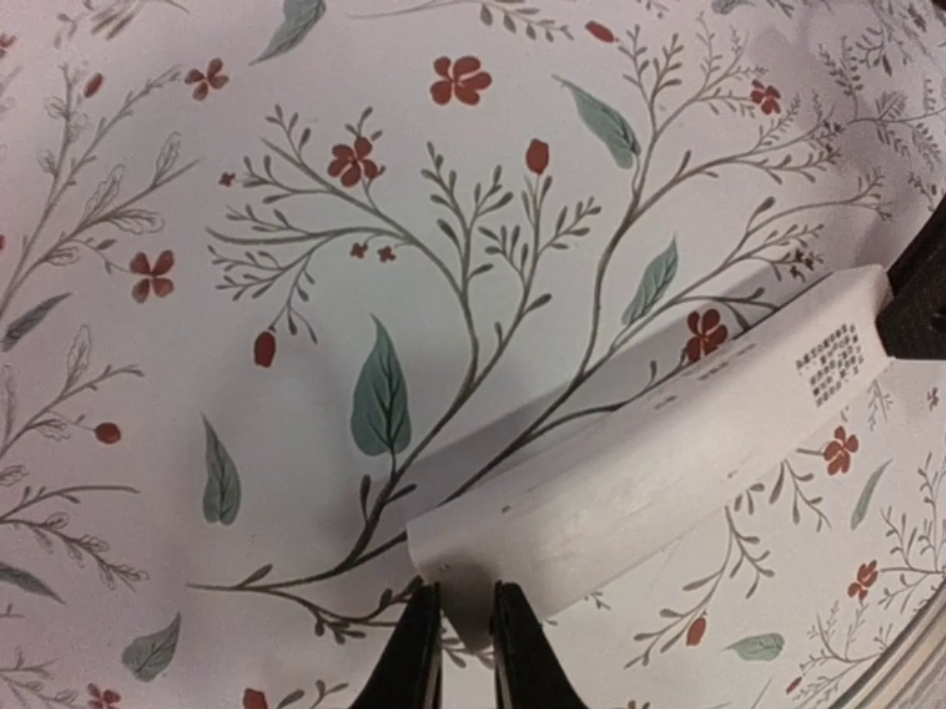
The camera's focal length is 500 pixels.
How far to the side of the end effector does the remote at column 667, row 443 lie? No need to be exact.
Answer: 4 centimetres right
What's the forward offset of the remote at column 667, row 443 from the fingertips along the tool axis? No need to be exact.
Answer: 2 centimetres
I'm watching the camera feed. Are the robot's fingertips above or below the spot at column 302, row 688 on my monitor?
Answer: above
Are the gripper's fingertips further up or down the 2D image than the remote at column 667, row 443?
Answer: down
